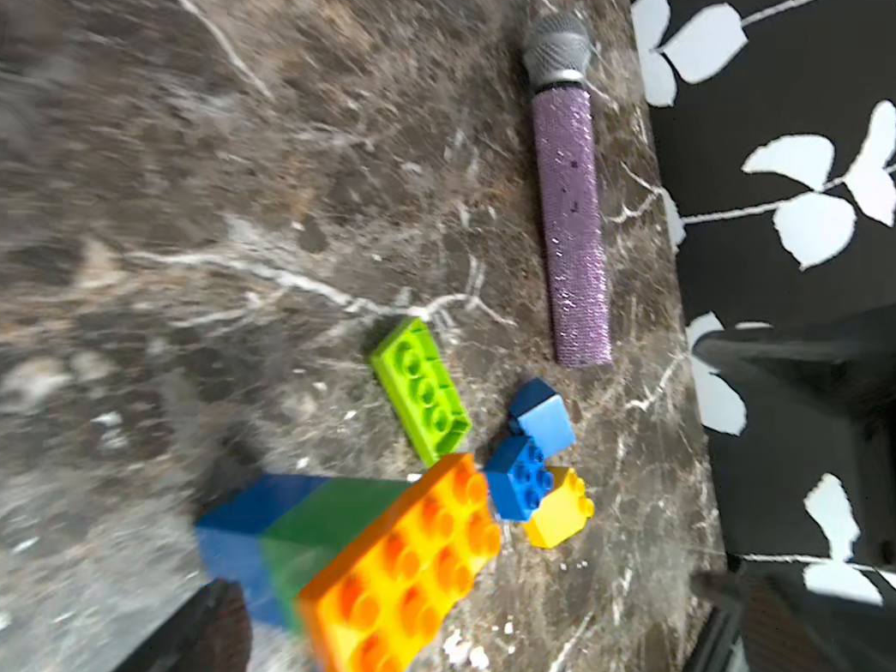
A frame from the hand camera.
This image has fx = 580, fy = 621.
how much do we shift the wrist sideways to center the fingers on the green-and-blue stem at (292,531)
For the green-and-blue stem at (292,531): 5.7 cm left.
how far do I still have to push forward to be even with the green-and-blue stem at (292,531)
Close to 5.7 cm.
